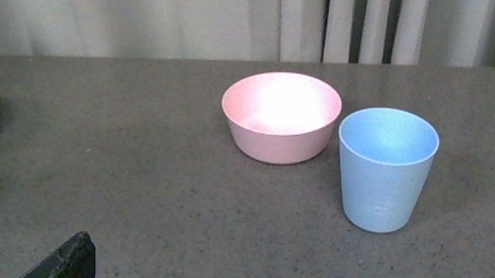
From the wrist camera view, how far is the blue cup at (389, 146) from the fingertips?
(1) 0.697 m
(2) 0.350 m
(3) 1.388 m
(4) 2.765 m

(2)

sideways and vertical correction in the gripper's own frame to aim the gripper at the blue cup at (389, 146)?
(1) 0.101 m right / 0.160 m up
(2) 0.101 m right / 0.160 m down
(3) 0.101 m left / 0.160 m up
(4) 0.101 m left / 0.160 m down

(2)

